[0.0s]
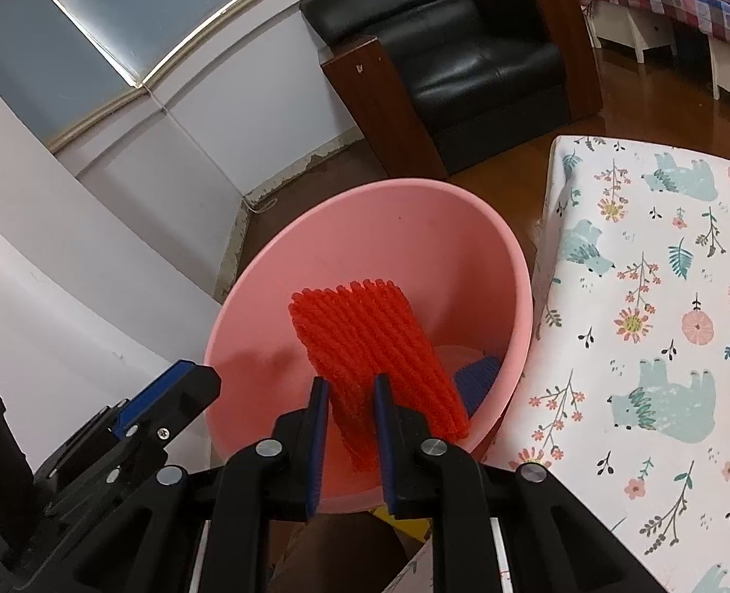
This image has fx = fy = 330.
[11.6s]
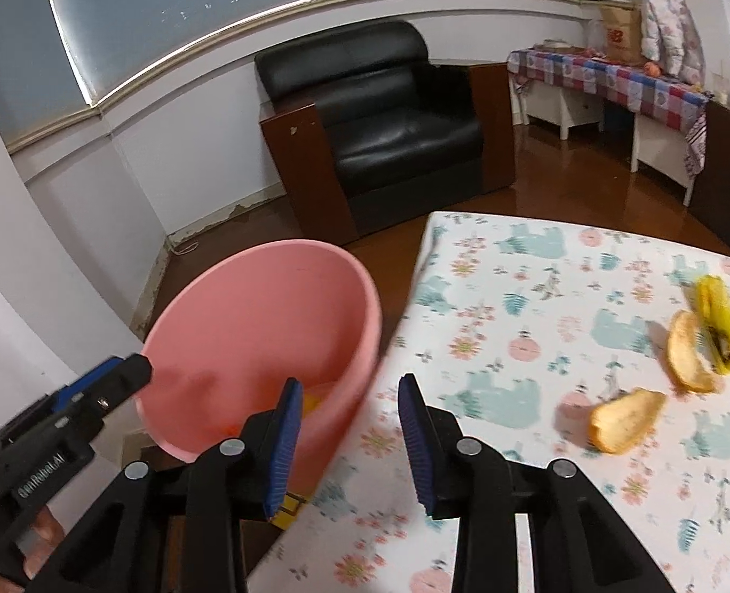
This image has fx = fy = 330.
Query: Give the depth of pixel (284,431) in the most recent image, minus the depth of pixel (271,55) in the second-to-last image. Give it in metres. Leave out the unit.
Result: -1.132
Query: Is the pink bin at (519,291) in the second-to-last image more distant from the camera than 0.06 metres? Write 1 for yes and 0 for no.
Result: 1
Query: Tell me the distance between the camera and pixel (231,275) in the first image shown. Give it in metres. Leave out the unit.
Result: 1.394
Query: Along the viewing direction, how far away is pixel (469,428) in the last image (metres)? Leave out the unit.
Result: 0.188
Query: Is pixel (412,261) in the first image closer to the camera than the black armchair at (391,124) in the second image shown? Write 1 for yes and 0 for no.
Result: 1
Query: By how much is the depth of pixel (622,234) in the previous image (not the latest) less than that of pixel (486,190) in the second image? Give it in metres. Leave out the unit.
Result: 1.073
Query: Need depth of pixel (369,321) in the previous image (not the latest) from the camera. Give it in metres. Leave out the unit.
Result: 0.147
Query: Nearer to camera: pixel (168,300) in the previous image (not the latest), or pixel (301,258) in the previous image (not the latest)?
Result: pixel (301,258) in the previous image (not the latest)
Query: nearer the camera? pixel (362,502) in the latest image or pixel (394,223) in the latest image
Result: pixel (362,502) in the latest image
